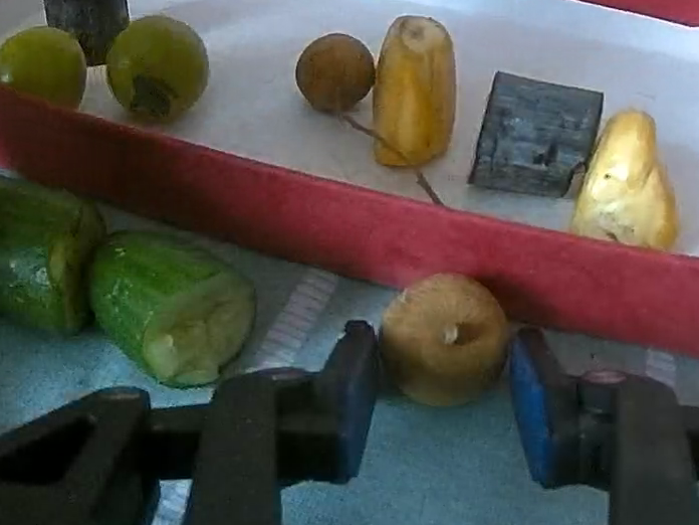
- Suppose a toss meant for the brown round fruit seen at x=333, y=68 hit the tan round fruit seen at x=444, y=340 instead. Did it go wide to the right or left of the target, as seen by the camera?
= right
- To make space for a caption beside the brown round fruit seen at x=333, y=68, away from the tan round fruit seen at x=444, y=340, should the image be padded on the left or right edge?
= left
